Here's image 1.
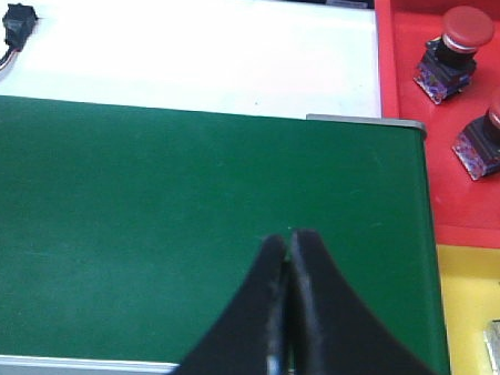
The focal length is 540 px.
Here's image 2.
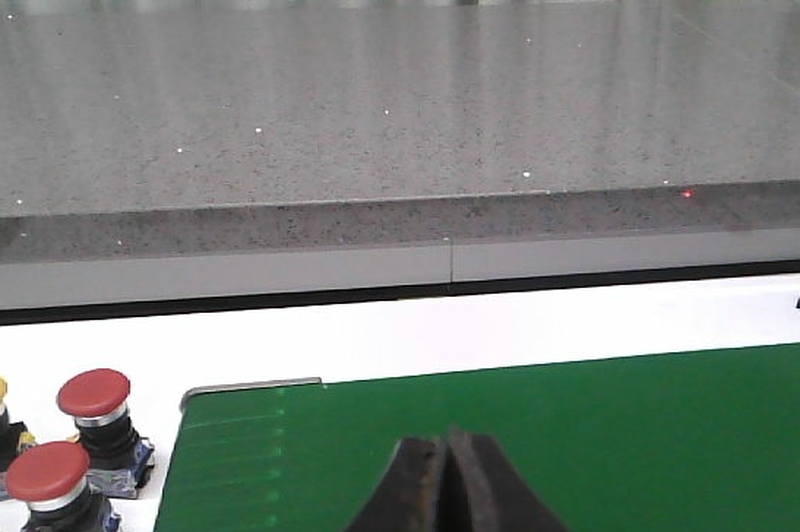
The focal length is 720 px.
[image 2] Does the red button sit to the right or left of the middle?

left

